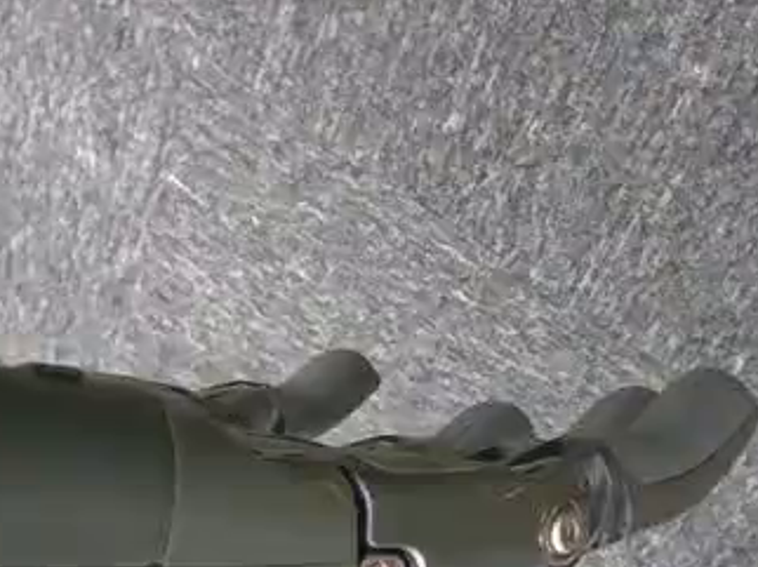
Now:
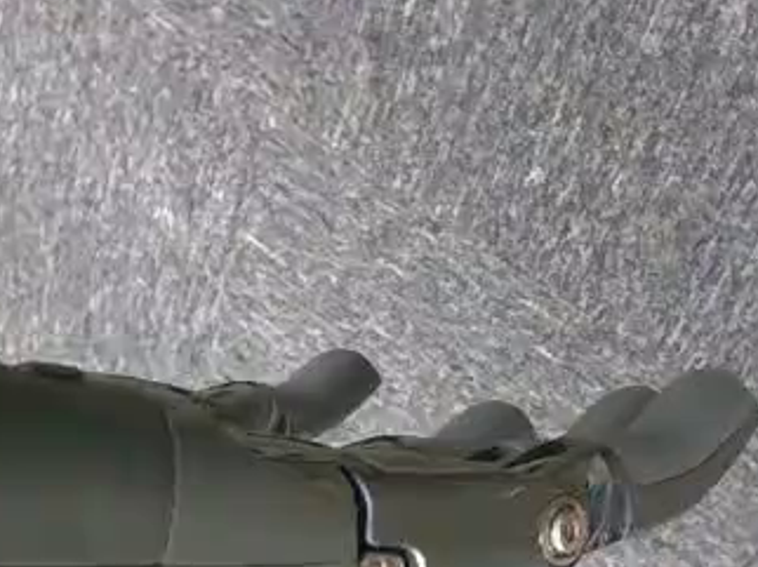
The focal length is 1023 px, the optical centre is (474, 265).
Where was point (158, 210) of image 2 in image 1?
[80, 150]
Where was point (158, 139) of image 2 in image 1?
[80, 78]
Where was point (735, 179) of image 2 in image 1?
[644, 129]
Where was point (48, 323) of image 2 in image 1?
out of view
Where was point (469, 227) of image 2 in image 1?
[388, 172]
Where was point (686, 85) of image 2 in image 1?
[599, 36]
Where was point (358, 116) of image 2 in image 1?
[281, 59]
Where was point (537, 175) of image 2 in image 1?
[455, 121]
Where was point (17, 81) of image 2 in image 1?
out of view
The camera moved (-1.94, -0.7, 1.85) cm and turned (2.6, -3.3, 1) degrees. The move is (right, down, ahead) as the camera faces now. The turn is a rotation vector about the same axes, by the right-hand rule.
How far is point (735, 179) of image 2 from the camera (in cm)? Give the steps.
Match in image 1: (644, 129)
Lens distortion: small
With the camera's turn undone = (644, 129) rotated by (-2.6, 3.3, -1) degrees = (702, 171)
Parallax in x = 702 - 735 = -33 px
Pixels from centre = 702 - 474 = 228 px
Depth = (focal length * move right - pixels from centre * move ahead) / parallax = (1023 * (-1.94) - 228 * 1.85) / (-33) = (-1984.62 - 421.8) / (-33) = -2406.42 / (-33) = 72.9 cm
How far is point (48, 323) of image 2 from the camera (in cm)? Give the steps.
Match in image 1: out of view, so can't triangulate
Estimated depth ≈ 123.6 cm
